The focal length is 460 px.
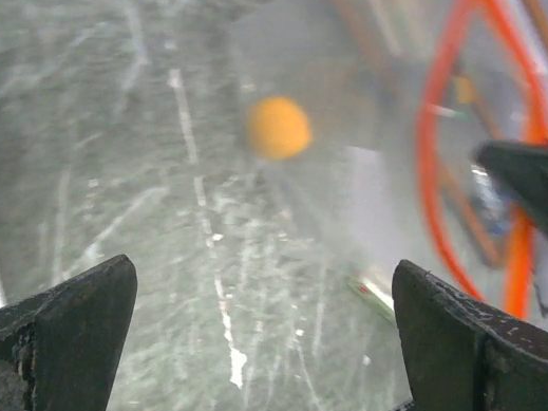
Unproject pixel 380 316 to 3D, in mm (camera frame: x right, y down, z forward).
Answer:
(135, 140, 571)

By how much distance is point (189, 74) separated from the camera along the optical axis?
0.474m

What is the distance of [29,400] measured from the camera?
0.285ft

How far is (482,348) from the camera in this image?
0.266 ft

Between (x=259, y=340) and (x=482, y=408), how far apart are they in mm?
408

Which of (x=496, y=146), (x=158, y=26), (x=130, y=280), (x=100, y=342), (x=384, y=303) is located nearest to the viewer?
(x=100, y=342)

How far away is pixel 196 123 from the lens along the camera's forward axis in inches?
18.53

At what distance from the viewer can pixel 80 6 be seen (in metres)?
0.422

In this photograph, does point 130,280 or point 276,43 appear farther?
point 276,43

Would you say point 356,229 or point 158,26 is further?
point 356,229

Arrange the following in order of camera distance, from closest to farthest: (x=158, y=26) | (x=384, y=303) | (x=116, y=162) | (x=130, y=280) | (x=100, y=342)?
1. (x=100, y=342)
2. (x=130, y=280)
3. (x=116, y=162)
4. (x=158, y=26)
5. (x=384, y=303)

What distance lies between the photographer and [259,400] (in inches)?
18.14

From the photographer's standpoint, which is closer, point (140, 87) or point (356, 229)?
point (140, 87)

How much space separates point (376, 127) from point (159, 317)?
380 millimetres

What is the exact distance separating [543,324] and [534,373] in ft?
2.841

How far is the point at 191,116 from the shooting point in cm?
46.8

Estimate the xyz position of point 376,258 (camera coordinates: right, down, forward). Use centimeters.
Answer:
(13.0, 6.7, 57.6)

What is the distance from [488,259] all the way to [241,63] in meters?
0.484

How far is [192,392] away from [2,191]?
241mm

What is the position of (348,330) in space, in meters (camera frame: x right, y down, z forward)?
(0.090, 0.149, 0.540)

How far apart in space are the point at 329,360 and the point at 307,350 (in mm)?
35

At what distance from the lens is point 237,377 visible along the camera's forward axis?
0.451 metres

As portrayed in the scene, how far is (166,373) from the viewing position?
0.414 m
